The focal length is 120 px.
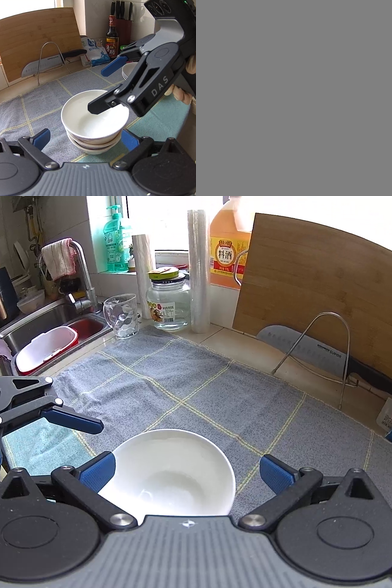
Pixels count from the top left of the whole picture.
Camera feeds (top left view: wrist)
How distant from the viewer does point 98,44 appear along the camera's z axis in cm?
56.3

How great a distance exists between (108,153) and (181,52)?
21.7 cm

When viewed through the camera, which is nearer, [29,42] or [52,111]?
[52,111]

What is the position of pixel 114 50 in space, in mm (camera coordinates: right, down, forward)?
(91, -246, 583)

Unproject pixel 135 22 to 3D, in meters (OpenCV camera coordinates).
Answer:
(0.230, -0.440, 0.561)

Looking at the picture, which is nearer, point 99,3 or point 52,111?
point 52,111

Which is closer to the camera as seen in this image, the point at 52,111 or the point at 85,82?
the point at 52,111

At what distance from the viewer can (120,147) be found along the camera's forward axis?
23.6 cm

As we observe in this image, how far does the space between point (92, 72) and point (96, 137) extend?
15.24 inches

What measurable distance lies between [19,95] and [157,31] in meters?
0.731

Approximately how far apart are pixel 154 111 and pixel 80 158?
23.7 centimetres

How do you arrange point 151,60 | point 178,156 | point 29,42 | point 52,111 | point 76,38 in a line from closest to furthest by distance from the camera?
point 178,156
point 151,60
point 52,111
point 29,42
point 76,38

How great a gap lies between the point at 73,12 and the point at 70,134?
1.753ft

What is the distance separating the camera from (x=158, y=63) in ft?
0.301

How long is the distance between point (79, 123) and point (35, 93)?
24.9 centimetres

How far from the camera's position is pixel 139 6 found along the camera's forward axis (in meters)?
0.485

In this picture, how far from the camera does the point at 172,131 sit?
0.256 meters

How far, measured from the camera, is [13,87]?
1.331ft

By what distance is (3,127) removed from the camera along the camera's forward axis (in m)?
0.241

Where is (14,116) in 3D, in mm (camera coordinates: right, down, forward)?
(-243, 54, 279)

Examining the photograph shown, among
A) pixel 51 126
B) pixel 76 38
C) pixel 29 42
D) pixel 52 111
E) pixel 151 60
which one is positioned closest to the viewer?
pixel 151 60

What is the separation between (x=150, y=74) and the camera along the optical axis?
0.316 feet

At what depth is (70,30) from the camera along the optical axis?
0.454 meters
